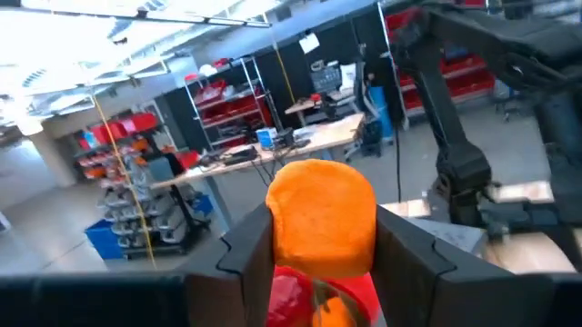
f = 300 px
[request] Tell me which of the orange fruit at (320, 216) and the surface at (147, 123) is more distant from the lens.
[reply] The surface at (147, 123)
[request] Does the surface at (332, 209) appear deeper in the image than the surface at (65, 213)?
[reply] No
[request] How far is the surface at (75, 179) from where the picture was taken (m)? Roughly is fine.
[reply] 5.0 meters
